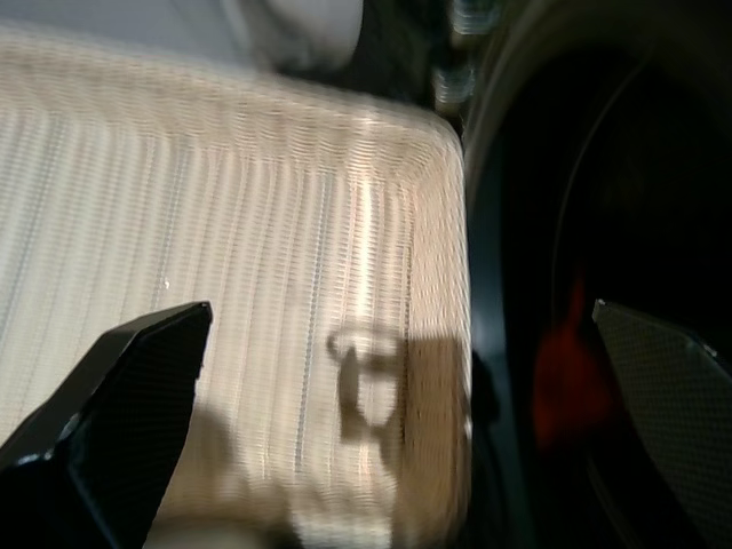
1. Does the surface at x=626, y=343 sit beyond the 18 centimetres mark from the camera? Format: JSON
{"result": false}
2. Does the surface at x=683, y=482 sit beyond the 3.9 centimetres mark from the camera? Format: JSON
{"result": true}
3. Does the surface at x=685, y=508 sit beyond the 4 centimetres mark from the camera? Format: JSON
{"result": true}
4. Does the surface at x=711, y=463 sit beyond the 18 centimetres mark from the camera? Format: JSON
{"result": false}
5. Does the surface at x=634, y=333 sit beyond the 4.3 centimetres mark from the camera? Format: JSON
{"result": true}
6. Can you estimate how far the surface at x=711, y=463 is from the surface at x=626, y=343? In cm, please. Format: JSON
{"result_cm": 2.6}
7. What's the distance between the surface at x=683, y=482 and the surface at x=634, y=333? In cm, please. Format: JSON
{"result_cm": 2.8}
